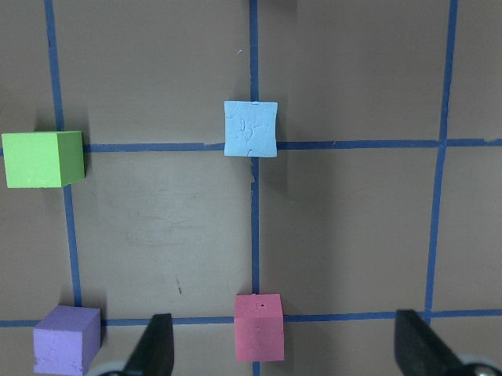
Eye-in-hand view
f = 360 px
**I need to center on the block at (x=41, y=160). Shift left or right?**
Easy: left.

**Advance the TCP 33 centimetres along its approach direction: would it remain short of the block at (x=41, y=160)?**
no

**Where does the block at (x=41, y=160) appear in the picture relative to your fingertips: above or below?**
In the picture, the block at (x=41, y=160) is above the fingertips.

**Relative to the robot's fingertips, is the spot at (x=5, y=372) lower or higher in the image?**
The spot at (x=5, y=372) is lower in the image.

